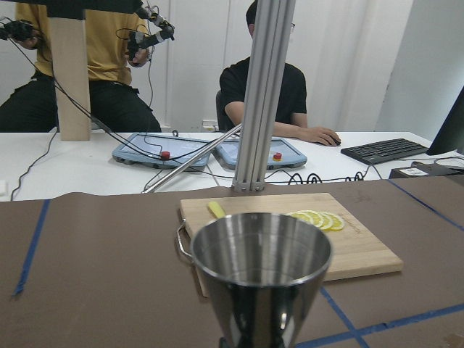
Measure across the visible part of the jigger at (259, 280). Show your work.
True size ≈ 4.0 cm
Endpoints: (203, 280), (322, 280)
Size in pixels = 322 − 203 = 119 px
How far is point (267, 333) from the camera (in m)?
0.115
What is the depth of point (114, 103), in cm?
145.8
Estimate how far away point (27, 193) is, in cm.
83.9
